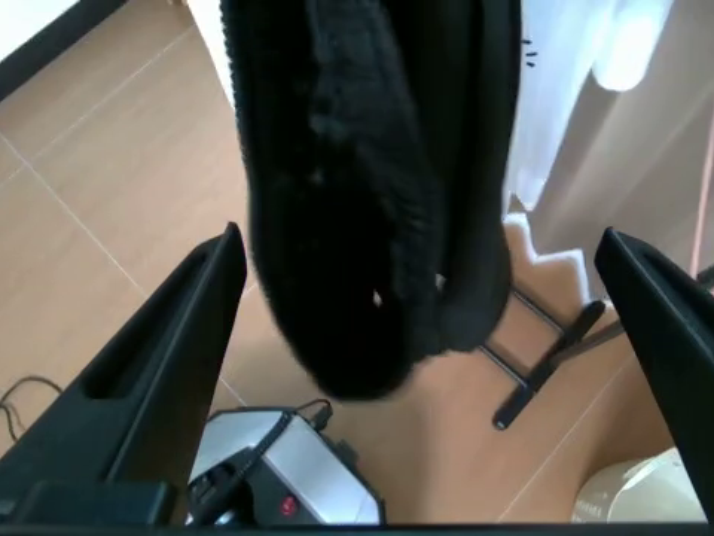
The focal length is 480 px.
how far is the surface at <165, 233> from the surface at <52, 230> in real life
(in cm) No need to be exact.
34 cm
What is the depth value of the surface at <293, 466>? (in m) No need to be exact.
0.92 m
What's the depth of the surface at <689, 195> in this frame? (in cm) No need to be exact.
73 cm
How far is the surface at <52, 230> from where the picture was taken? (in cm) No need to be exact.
143 cm
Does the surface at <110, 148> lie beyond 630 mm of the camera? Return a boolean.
True
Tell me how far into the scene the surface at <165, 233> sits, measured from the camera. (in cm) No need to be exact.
139 cm
